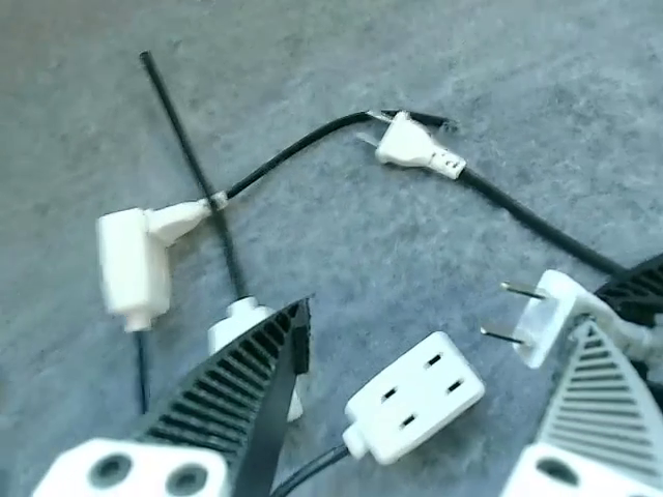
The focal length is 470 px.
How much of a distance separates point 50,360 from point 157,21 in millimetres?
253

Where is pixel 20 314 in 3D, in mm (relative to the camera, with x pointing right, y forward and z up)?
(-192, 293, -39)

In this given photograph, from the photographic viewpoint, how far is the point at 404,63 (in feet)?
0.91

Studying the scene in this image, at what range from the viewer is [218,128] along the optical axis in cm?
30.1

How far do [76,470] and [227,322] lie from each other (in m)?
0.15

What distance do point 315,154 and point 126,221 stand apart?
0.11m

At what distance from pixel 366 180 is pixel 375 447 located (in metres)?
0.14

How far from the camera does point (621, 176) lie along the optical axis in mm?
217

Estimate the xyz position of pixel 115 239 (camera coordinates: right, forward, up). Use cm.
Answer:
(-11.0, 24.3, 0.7)

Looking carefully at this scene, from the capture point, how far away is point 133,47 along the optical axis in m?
0.35

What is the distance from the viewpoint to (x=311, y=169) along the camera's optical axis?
0.27m

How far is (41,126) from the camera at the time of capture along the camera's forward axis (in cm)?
34.7

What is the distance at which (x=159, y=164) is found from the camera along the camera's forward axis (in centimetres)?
30.4

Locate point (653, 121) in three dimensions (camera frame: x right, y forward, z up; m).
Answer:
(0.153, 0.221, 0.062)

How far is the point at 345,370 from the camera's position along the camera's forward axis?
22.3cm

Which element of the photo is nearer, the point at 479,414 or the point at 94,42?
the point at 479,414

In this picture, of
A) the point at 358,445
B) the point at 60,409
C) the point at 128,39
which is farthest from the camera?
the point at 128,39

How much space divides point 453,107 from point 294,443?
192mm

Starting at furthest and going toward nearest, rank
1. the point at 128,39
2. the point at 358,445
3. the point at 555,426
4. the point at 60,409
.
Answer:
1. the point at 128,39
2. the point at 60,409
3. the point at 358,445
4. the point at 555,426

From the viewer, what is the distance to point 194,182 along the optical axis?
0.952ft

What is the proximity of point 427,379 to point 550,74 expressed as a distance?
0.17 m

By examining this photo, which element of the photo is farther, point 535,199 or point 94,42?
point 94,42

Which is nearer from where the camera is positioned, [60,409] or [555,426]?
[555,426]
